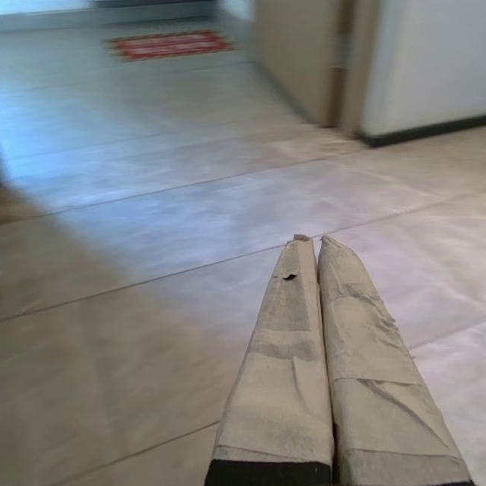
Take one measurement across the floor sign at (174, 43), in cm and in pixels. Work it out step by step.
Actual size: about 60.7 cm
Endpoints: (112, 50), (227, 39)
Size in pixels = sqrt((227 - 112)^2 + (50 - 39)^2) = 116 px
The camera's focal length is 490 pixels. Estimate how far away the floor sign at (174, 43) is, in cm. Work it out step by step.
Depth = focal length * actual size / size in pixels = 490 * 60.7 / 116 = 256.4 cm
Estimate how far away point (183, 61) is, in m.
2.35
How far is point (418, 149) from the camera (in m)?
1.69
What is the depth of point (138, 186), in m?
1.45
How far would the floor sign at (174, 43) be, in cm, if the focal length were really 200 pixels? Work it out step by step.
Depth = focal length * actual size / size in pixels = 200 * 60.7 / 116 = 104.7 cm
